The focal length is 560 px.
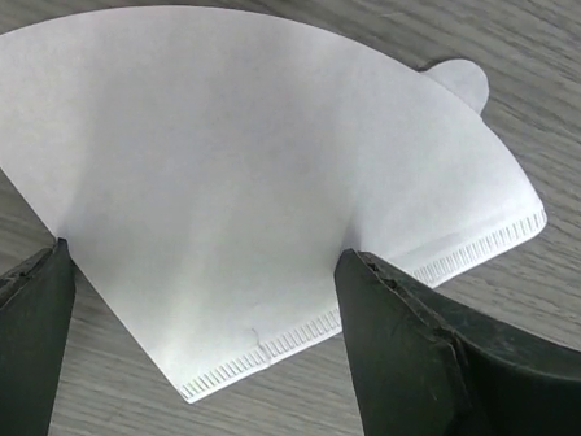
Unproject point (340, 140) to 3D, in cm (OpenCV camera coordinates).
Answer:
(1.2, -1.9, 13.9)

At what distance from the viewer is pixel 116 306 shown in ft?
0.506

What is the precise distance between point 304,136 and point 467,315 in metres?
0.058

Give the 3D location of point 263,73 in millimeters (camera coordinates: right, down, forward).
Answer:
(-6, -34, 129)

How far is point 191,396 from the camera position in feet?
0.561

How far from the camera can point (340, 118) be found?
137mm

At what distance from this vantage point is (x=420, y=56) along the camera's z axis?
0.133 m

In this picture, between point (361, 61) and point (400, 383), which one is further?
point (361, 61)

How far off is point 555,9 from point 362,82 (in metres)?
0.045

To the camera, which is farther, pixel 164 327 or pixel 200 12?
pixel 164 327

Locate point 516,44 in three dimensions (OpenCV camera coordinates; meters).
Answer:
(0.052, -0.040, 0.134)

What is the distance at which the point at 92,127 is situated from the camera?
0.426ft

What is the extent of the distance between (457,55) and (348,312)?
6.6 centimetres

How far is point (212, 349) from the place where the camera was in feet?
0.538

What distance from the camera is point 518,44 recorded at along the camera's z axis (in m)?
0.134

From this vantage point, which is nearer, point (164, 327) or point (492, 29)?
point (492, 29)

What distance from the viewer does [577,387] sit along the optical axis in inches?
2.29

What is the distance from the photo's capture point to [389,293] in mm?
112

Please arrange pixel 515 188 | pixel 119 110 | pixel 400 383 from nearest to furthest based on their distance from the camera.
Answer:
1. pixel 400 383
2. pixel 119 110
3. pixel 515 188

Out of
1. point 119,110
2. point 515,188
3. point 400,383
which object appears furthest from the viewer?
point 515,188

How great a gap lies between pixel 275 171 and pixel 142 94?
3.8cm

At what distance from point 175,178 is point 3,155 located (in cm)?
4.3

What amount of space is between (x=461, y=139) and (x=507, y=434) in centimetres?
8.7
